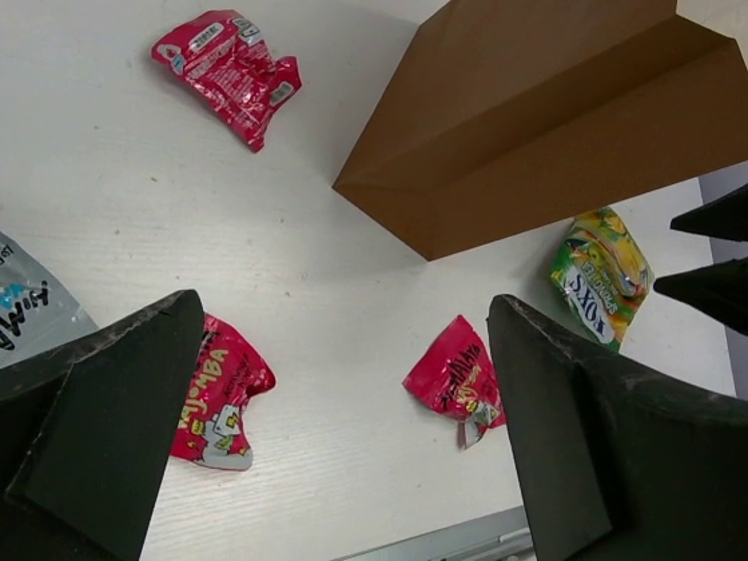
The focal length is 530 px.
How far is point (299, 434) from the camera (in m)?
0.37
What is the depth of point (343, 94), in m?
0.45
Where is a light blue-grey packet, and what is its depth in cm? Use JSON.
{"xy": [11, 313], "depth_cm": 28.7}
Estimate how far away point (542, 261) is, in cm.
54.6
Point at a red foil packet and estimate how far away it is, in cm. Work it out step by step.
Location: (233, 373)
Opposite edges: (210, 466), (243, 338)
Apparent size = sqrt((243 - 210)^2 + (466 - 338)^2) = 132 px
True size ≈ 8.0 cm
Depth = focal length * true size / apparent size = 530 * 8.0 / 132 = 32.1 cm
